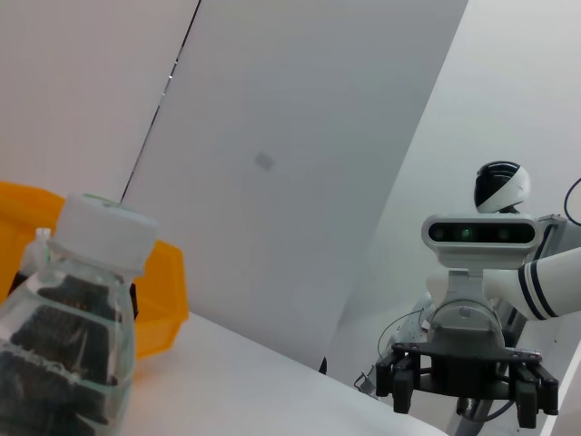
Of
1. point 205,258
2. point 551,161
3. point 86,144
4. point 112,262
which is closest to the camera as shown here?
point 112,262

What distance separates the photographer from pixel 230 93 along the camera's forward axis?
89.2cm

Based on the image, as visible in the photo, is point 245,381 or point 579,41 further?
point 579,41

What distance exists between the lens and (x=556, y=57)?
97.89 inches

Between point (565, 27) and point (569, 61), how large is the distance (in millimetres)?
154

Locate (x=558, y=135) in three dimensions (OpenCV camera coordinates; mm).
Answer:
(1210, -373, 2466)

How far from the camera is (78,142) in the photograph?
2.445 ft

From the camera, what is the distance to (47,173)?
0.709 meters

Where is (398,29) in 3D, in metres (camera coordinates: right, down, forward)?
(0.174, -0.291, 0.850)

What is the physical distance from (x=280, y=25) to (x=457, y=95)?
1877mm

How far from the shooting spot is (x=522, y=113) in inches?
98.31

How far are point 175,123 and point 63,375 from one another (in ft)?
2.512

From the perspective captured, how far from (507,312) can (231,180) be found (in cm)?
147.0

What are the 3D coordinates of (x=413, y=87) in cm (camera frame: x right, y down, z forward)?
(19.5, -20.1, 84.2)

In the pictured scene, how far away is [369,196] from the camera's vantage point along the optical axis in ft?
2.775

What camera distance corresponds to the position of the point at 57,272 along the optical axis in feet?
0.584

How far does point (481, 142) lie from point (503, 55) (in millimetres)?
405

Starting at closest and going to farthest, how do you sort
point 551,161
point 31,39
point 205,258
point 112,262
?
point 112,262 → point 31,39 → point 205,258 → point 551,161

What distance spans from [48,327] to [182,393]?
14.84 inches

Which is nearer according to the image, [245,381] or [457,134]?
[245,381]

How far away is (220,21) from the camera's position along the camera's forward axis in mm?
900

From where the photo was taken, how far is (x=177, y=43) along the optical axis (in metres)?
0.897

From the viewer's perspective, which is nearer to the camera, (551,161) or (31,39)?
(31,39)
